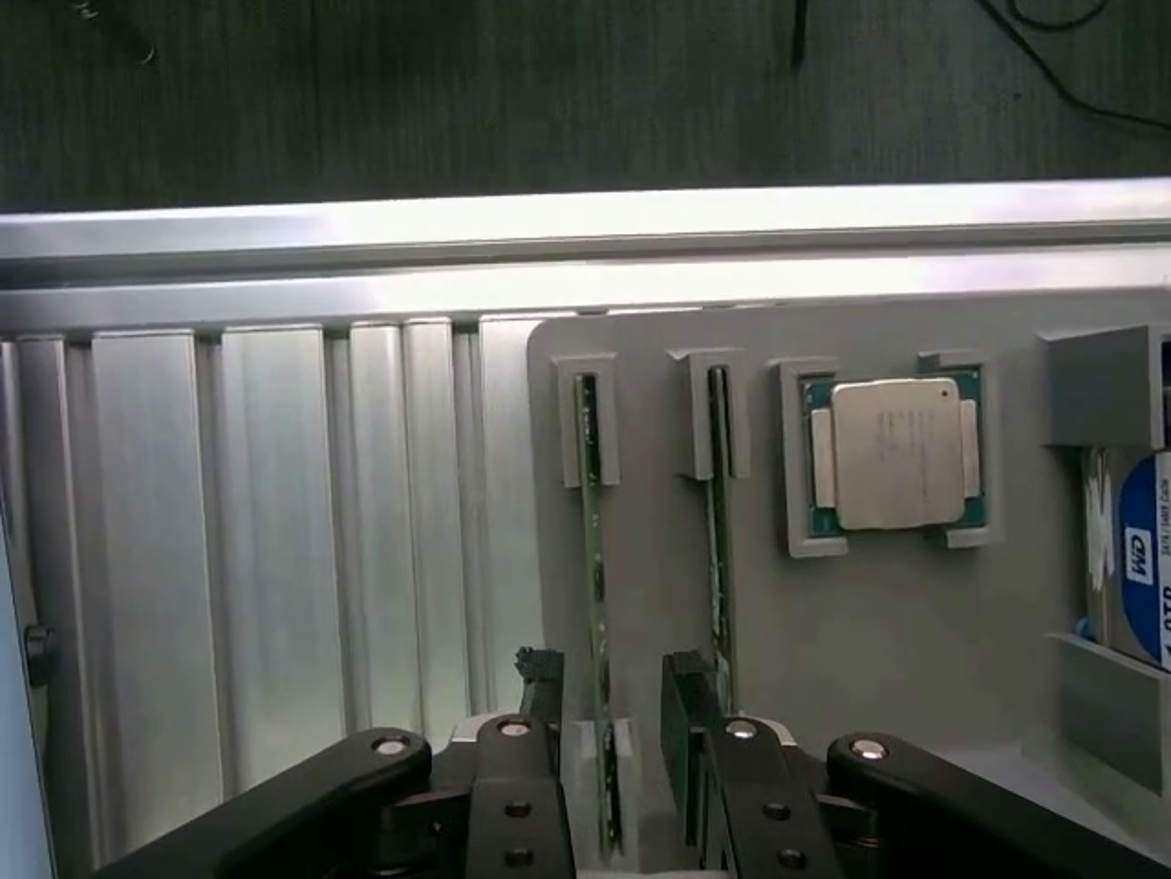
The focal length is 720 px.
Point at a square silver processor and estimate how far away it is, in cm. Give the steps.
Pixel: (895, 455)
Edges: (893, 379), (901, 527)
Apparent size = √((901 − 893)² + (527 − 379)²) = 148 px
Physical size ≈ 4.3 cm
Distance from the camera = focal length × physical size / apparent size = 720 × 4.3 / 148 = 20.9 cm
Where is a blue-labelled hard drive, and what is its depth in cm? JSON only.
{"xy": [1138, 585], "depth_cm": 19.9}
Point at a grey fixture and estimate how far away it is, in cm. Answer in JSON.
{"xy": [862, 658], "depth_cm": 22.3}
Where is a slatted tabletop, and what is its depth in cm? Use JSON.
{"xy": [275, 552], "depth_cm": 22.2}
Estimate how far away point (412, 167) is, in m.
1.055
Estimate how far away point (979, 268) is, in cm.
23.0
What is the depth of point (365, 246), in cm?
22.2
